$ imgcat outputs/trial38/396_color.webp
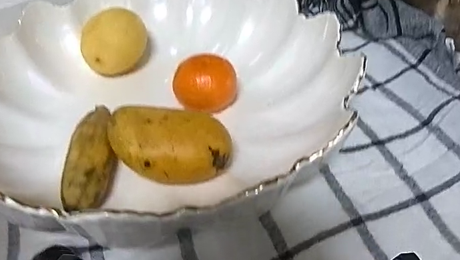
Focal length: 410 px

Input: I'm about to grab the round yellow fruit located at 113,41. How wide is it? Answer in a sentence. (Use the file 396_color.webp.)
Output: Measured across, the round yellow fruit located at 113,41 comes to 5.7 cm.
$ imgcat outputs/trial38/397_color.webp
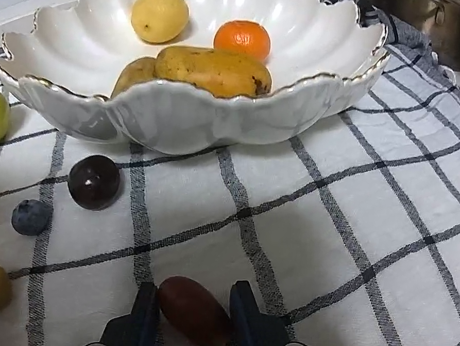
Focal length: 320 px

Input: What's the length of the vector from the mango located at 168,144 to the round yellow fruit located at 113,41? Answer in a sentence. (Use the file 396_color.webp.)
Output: The estimated distance from the round yellow fruit located at 113,41 to the mango located at 168,144 is 12.8 cm.
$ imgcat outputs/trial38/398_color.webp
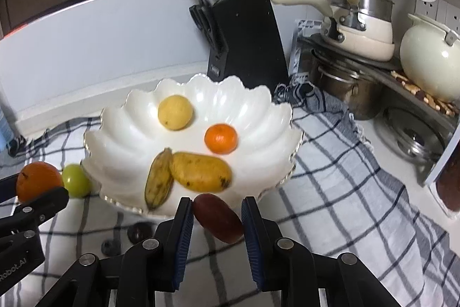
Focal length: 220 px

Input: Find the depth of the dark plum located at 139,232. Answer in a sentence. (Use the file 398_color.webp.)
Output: The dark plum located at 139,232 lies at roughly 20.6 cm from the camera.
